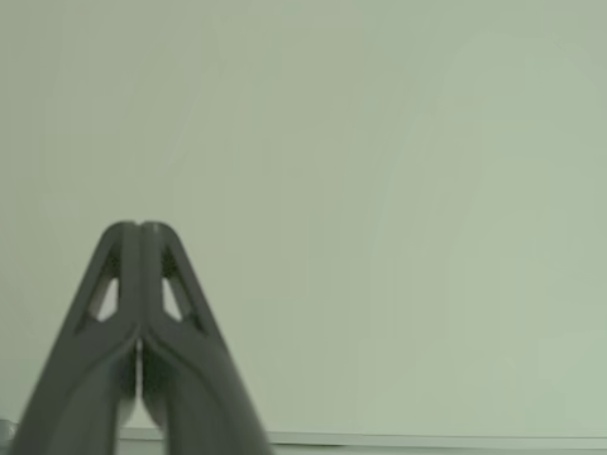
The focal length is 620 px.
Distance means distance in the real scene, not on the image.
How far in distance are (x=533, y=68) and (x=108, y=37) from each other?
1.275 feet

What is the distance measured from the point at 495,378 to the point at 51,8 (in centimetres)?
69.3

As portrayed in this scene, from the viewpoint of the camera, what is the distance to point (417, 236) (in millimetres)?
726

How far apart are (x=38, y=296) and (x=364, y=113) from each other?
435 mm

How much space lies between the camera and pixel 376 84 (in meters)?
0.62

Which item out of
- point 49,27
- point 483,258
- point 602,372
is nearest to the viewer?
point 49,27

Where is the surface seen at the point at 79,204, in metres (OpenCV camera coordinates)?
(-0.243, -0.026, 0.648)

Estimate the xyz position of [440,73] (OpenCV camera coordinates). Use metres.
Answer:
(0.122, -0.143, 0.618)

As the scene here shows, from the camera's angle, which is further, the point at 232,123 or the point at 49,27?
the point at 232,123

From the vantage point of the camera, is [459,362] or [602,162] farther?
[459,362]

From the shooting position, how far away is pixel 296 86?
609mm

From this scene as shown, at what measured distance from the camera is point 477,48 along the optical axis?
0.61 meters

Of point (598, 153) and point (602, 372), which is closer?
point (598, 153)

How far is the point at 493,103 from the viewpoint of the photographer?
641mm

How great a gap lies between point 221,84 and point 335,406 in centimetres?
48.8

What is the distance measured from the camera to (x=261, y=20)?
56.8cm

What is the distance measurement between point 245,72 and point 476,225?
30.0 cm

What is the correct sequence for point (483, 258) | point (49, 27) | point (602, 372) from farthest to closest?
point (602, 372)
point (483, 258)
point (49, 27)

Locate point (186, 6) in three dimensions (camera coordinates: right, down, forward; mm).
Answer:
(-102, -203, 550)

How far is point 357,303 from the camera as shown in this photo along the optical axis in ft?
2.55

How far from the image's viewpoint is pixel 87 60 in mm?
560

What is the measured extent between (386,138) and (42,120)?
13.64 inches

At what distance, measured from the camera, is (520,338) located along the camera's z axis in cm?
82.8
